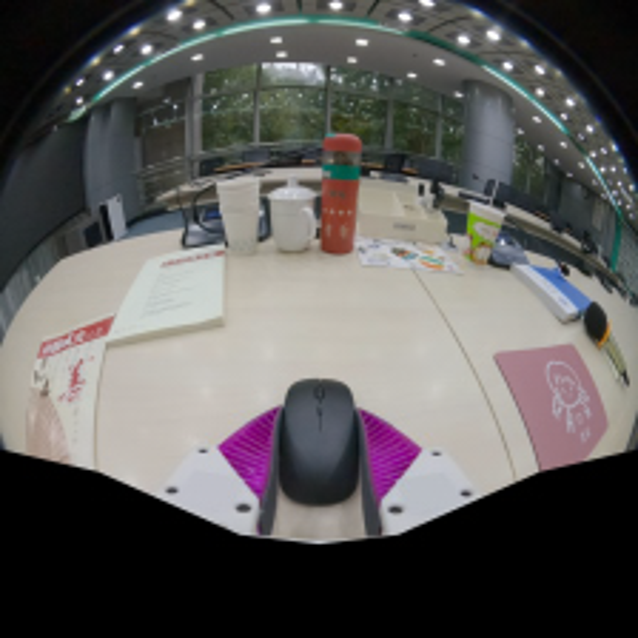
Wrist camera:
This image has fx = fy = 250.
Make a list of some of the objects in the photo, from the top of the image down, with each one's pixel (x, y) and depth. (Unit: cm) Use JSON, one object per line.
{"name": "red bottle", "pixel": [343, 152], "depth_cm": 34.1}
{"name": "white lidded mug", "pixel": [291, 206], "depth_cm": 38.3}
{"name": "beige storage box", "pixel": [383, 212], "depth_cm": 53.6}
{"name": "white paper cup", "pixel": [240, 229], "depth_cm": 41.0}
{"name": "white paper booklet", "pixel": [371, 252], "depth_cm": 46.8}
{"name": "white paper booklet", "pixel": [186, 289], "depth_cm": 33.3}

